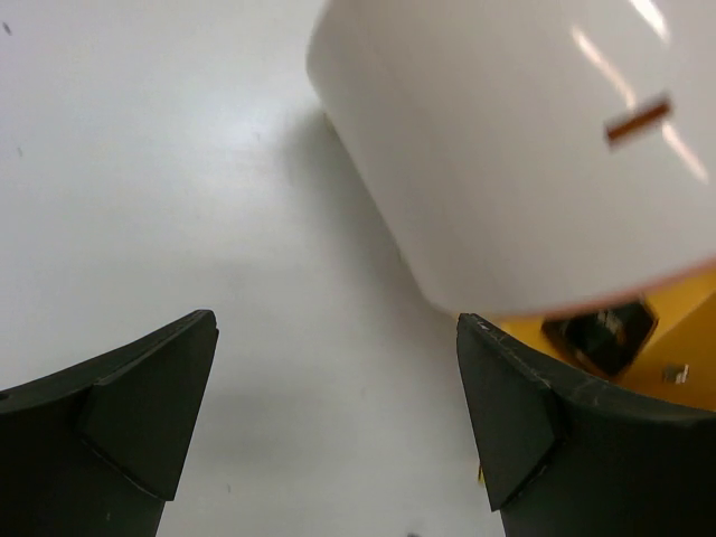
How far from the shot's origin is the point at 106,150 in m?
0.33

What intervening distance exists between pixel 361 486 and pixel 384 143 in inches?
12.14

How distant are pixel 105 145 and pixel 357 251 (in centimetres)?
21.2

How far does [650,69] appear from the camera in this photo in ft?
0.46

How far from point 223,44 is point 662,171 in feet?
1.05

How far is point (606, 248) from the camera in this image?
6.27 inches

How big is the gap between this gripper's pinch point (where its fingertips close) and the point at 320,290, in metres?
0.22

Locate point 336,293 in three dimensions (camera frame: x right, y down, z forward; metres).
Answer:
(-0.011, 0.018, 0.375)

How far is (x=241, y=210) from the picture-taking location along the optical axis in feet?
1.16

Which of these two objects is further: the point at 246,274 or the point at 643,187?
the point at 246,274

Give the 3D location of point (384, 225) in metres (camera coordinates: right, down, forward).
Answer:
(0.030, -0.041, 0.381)

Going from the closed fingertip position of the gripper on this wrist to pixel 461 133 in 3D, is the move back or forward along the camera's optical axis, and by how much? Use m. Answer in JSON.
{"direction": "forward", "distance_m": 0.025}

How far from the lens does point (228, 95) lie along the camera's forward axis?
1.137 ft

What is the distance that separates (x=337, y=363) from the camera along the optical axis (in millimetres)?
379

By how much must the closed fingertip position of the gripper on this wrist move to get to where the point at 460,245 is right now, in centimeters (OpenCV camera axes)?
(5.7, -3.0, 5.6)

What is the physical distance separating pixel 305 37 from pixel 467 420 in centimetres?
36.4

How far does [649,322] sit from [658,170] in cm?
19.9

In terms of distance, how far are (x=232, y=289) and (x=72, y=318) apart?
12.1 cm

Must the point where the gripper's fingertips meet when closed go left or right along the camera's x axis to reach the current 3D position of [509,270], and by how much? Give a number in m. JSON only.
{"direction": "right", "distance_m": 0.073}

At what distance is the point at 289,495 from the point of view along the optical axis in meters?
0.38

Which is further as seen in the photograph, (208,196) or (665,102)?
(208,196)

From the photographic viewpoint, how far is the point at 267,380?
367 millimetres

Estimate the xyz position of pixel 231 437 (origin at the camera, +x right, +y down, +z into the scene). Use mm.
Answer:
(-99, 137, 364)

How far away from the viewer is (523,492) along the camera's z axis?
9.2 cm

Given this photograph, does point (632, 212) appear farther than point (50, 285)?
No

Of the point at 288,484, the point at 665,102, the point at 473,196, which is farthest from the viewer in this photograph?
the point at 288,484

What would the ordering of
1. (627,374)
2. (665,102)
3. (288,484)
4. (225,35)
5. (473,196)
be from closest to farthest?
(665,102), (473,196), (627,374), (225,35), (288,484)
